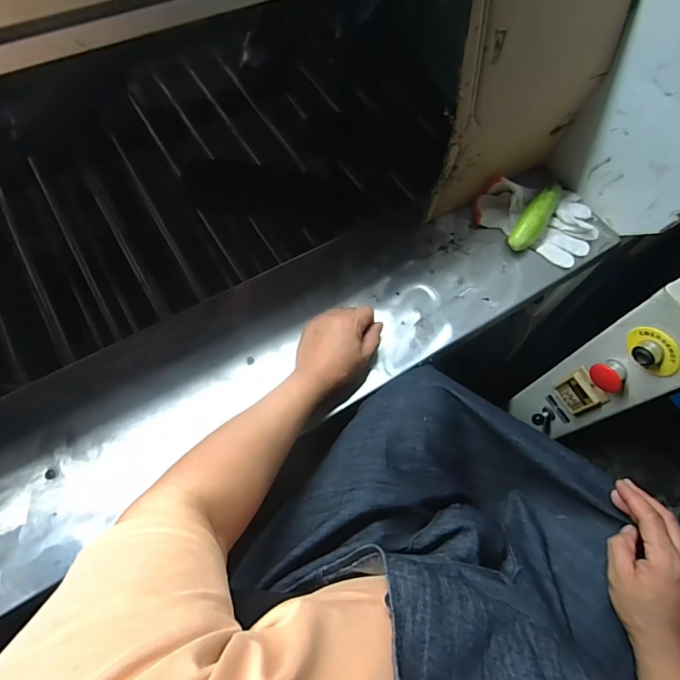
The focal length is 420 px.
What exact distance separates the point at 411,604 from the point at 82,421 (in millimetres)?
455

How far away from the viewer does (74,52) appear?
0.298m

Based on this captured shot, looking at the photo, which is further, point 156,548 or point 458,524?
point 458,524

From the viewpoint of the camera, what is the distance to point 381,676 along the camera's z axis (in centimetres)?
20.1

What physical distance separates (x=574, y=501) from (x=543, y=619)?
0.168 m

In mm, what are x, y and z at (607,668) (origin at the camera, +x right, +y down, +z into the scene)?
(256, 314, 384)

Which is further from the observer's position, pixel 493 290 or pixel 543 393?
pixel 543 393

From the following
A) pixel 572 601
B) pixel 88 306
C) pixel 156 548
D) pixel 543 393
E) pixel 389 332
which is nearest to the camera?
pixel 156 548

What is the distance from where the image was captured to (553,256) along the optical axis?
2.036 ft

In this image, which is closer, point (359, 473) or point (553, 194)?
point (359, 473)

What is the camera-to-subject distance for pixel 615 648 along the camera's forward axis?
38.7 centimetres

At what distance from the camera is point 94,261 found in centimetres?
79.9

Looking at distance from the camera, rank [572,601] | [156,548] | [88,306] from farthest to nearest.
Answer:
[88,306] → [572,601] → [156,548]

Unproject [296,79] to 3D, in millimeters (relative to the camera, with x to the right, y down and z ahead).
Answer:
(-80, -496, 808)

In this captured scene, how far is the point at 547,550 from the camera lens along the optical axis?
1.531 feet

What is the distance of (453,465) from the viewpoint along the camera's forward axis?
480mm

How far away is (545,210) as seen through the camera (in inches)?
23.86

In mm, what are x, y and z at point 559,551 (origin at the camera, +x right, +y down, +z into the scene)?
(251, 241, 460)

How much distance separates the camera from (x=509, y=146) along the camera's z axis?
22.52 inches

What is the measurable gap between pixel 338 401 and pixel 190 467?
19.8 cm

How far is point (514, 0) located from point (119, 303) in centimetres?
75.7

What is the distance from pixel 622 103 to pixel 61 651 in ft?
2.495

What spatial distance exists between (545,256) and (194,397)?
1.770 ft
